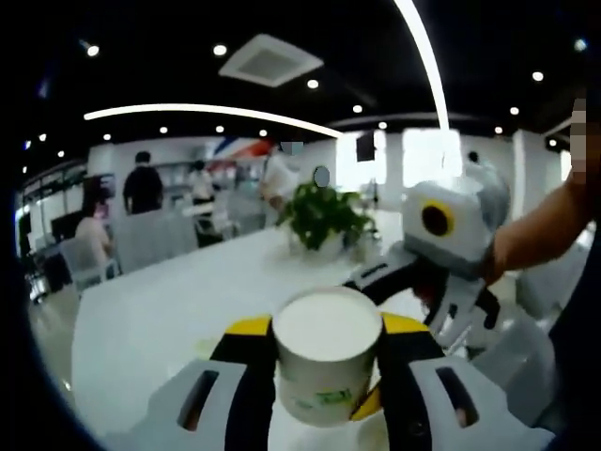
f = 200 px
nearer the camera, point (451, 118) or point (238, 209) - Point (238, 209)
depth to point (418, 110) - 348 centimetres
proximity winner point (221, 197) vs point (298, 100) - Point (221, 197)
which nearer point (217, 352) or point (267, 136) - Point (217, 352)
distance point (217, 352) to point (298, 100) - 467 centimetres
